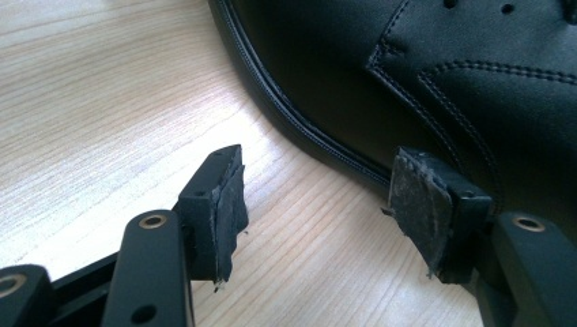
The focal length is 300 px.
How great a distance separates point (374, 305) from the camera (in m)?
0.137

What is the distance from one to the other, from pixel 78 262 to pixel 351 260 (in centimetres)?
11.5

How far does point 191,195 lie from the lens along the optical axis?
7.3cm

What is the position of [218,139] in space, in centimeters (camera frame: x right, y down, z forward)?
(-3.3, -1.1, 14.3)

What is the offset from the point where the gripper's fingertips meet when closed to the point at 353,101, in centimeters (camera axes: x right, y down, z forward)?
(1.7, -3.2, 1.0)

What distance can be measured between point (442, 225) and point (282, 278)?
77 mm

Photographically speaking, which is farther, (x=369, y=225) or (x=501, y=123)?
(x=369, y=225)

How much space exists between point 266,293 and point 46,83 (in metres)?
0.133

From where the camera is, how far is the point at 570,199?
0.091m

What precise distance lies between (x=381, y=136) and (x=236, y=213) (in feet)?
0.225

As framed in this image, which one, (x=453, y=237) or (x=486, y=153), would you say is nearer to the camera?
(x=453, y=237)

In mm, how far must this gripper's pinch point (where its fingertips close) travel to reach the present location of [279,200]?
34

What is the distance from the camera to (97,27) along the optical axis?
0.473 feet

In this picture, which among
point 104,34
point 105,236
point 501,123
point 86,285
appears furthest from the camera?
point 104,34

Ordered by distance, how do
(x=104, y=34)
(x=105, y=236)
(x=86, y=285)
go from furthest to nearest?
(x=104, y=34) → (x=105, y=236) → (x=86, y=285)

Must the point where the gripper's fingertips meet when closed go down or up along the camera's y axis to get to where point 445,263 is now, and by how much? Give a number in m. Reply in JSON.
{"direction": "down", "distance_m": 0.019}

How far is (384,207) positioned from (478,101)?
7.5 centimetres

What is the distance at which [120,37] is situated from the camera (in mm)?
146

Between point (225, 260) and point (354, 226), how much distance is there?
0.269 feet

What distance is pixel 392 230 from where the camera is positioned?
15.3 cm

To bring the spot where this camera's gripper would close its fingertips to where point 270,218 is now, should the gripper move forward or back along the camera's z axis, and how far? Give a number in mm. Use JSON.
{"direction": "forward", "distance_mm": 25}

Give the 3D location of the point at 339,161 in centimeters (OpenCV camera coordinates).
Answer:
(2.5, -0.1, 14.3)

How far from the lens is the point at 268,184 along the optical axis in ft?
0.467

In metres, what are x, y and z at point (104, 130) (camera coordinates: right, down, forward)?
(-0.081, -0.014, 0.129)

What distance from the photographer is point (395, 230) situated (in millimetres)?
154

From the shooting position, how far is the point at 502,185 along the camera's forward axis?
0.093 meters

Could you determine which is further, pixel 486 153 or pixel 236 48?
pixel 236 48
